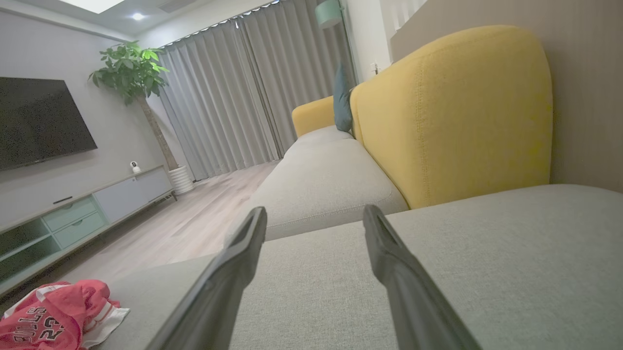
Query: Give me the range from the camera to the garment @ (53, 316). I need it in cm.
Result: 30.9
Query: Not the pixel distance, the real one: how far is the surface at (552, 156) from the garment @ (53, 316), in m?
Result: 0.969
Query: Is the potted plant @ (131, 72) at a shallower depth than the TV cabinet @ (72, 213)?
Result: Nope.
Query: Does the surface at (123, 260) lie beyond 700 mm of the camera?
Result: Yep.
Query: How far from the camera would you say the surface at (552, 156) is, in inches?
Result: 20.9
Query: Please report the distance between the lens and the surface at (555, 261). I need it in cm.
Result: 26.3
